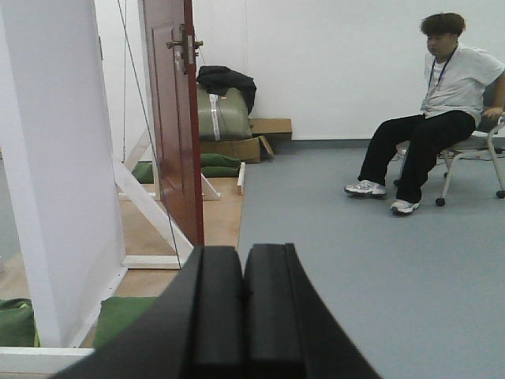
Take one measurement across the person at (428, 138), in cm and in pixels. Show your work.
True size ≈ 114.1 cm
Opposite edges: (393, 214), (471, 48)
Apparent size = √((471 - 393)² + (214 - 48)²) = 183 px
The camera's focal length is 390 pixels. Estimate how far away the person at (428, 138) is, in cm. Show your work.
Depth = focal length × true size / apparent size = 390 × 114.1 / 183 = 243.2 cm
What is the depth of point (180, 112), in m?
2.180
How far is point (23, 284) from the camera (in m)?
1.793
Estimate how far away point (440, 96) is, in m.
2.576
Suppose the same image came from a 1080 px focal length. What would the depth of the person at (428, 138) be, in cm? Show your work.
Depth = focal length × true size / apparent size = 1080 × 114.1 / 183 = 673.4 cm
